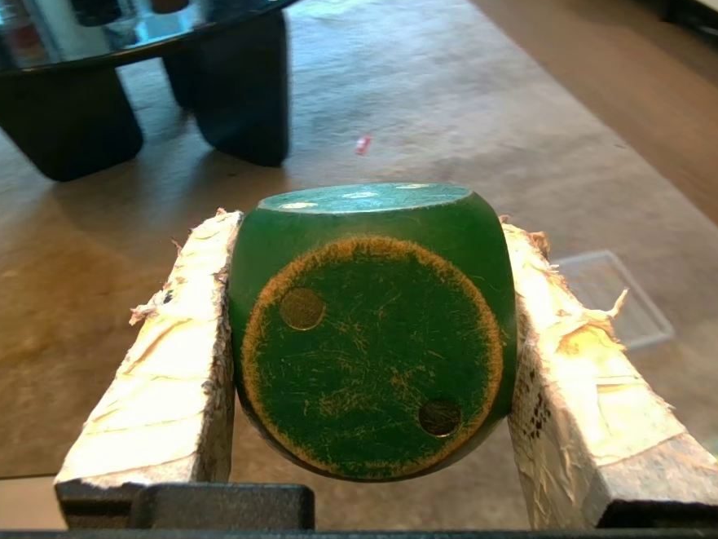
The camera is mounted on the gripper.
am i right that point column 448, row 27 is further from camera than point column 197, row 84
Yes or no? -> Yes.
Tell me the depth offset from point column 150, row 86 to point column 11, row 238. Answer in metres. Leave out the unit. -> -0.360
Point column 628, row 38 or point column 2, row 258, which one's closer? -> point column 2, row 258
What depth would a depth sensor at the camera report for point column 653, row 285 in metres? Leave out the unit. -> 0.923
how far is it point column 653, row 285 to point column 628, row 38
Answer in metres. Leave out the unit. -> 0.882
